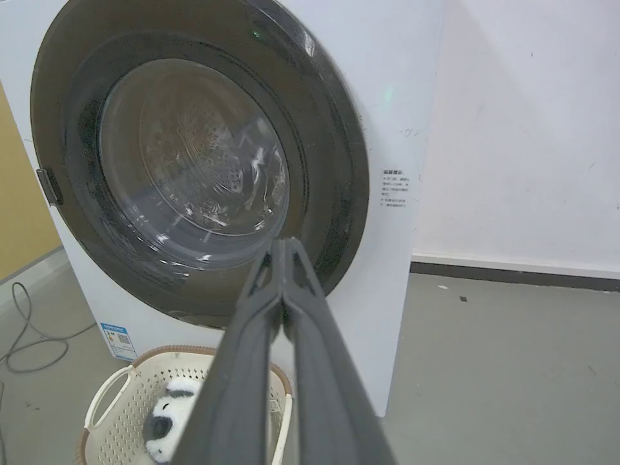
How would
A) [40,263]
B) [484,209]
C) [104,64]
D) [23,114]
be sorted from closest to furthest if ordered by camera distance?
[104,64] < [23,114] < [484,209] < [40,263]

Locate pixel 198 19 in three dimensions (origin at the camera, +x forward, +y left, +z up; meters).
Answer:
(0.310, 0.114, 0.220)

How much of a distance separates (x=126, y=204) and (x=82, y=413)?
472mm

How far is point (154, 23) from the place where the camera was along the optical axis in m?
0.320

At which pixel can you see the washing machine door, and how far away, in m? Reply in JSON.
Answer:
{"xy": [193, 161], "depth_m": 0.469}

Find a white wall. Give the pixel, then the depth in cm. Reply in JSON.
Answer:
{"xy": [562, 129], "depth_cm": 75.5}

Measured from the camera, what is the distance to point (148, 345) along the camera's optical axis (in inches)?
24.84

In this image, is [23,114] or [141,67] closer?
[141,67]

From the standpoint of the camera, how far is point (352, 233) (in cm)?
37.6

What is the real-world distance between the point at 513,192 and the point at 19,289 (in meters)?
1.517

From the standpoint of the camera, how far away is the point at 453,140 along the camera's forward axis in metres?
0.802

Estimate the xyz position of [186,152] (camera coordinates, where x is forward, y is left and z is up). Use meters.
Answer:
(0.462, 0.186, 0.122)

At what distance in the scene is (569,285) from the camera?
3.070ft

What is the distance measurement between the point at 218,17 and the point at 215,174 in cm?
22.0

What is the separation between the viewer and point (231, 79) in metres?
0.346

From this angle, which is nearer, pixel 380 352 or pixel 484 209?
pixel 380 352

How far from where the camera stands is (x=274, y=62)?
320mm

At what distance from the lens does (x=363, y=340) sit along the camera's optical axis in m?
0.507

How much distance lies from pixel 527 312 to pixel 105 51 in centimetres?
104.7
